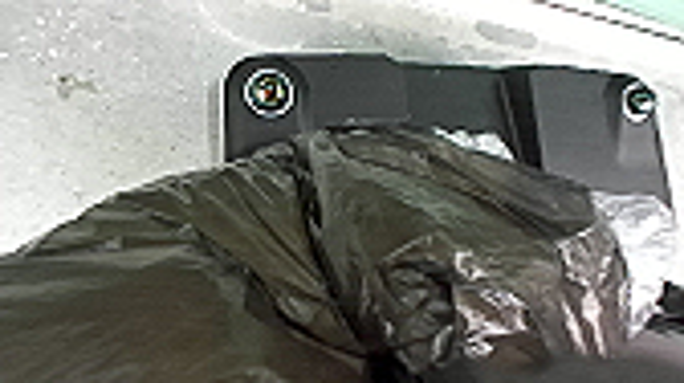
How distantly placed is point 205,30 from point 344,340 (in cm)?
72.2

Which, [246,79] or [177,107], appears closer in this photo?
[246,79]

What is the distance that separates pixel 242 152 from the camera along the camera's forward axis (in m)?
0.41

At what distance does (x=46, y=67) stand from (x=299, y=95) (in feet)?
1.68

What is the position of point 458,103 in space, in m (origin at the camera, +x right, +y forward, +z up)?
(0.161, 0.514, 0.122)

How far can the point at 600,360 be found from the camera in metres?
0.13

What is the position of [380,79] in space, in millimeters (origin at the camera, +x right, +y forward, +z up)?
(49, 472, 144)

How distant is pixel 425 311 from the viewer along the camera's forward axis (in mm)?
114

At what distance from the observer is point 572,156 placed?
0.50 meters

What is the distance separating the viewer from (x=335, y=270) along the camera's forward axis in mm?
123

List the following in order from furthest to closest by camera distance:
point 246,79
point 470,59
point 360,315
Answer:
point 470,59
point 246,79
point 360,315

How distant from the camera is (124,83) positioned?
661mm

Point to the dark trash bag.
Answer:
(274, 234)

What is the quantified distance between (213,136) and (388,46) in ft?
1.32

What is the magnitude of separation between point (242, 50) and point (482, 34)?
20.86 inches

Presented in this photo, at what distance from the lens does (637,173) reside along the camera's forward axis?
1.713 ft

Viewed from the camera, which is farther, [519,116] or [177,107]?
[177,107]

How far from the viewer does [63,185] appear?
634 mm
